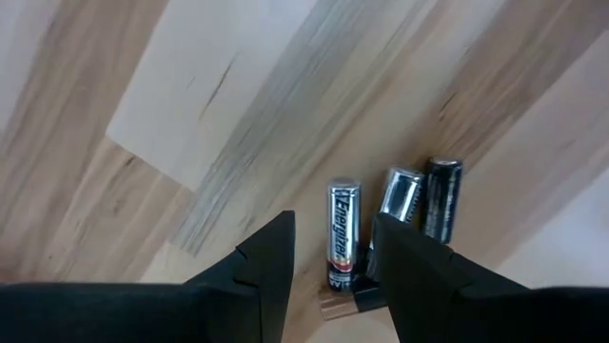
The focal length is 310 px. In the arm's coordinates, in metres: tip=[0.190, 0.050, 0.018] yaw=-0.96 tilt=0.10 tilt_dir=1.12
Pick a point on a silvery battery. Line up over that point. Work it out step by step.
Silvery battery: at (343, 186)
Spot straight below the gripper: (333, 209)
Error right in the picture: about 0.004 m
Error up in the picture: about 0.009 m
Picture right, in the arm's axes = (cos(yaw), sin(yaw)) = (cos(-0.96), sin(-0.96)) = (0.574, -0.819)
Picture up, in the arm's axes = (-sin(yaw), cos(yaw)) = (0.819, 0.574)
Move = error right * picture right + error up * picture up = 0.004 * (0.574, -0.819) + 0.009 * (0.819, 0.574) = (0.010, 0.002) m
Target = tip + move = (0.190, 0.050) + (0.010, 0.002) = (0.200, 0.052) m
Distance to move = sqrt(0.010^2 + 0.002^2) = 0.010 m
Lined up to begin with (within 0.02 m)? 0.010 < 0.02, so yes
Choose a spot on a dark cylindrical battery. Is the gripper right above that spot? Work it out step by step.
Dark cylindrical battery: at (442, 168)
Spot straight below the gripper: (333, 209)
Error right in the picture: about 0.042 m
Error up in the picture: about 0.018 m
Picture right, in the arm's axes = (cos(yaw), sin(yaw)) = (cos(-0.96), sin(-0.96)) = (0.574, -0.819)
Picture up, in the arm's axes = (-sin(yaw), cos(yaw)) = (0.819, 0.574)
Move = error right * picture right + error up * picture up = 0.042 * (0.574, -0.819) + 0.018 * (0.819, 0.574) = (0.039, -0.024) m
Target = tip + move = (0.190, 0.050) + (0.039, -0.024) = (0.229, 0.026) m
Distance to move = sqrt(0.039^2 + (-0.024)^2) = 0.046 m
Lined up (within 0.02 m)? 0.046 >= 0.02, so no
